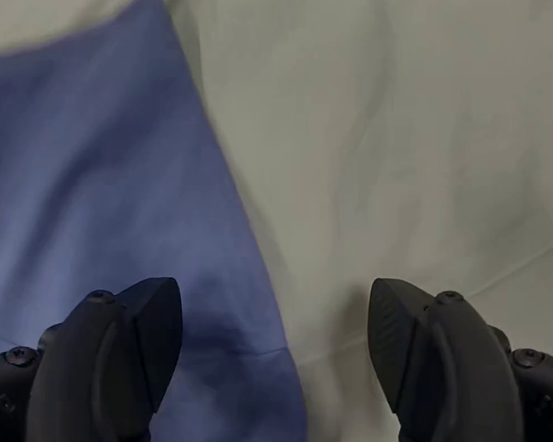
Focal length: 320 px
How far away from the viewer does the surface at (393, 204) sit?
128 mm
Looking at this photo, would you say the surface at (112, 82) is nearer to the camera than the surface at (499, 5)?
Yes
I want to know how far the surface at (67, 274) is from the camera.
121 mm
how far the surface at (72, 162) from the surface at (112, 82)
43 mm
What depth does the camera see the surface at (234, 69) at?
144 mm
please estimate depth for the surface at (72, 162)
124 mm
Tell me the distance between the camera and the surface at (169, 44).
137 mm
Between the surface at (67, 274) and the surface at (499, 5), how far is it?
309 mm
